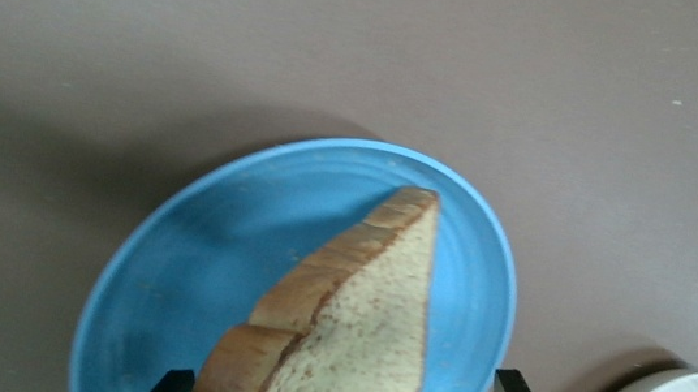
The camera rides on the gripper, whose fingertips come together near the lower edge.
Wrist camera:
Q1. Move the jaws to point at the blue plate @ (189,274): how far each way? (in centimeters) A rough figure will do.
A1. 7 cm to the left, then 2 cm up

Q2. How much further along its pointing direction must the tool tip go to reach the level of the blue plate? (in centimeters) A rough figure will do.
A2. 5 cm

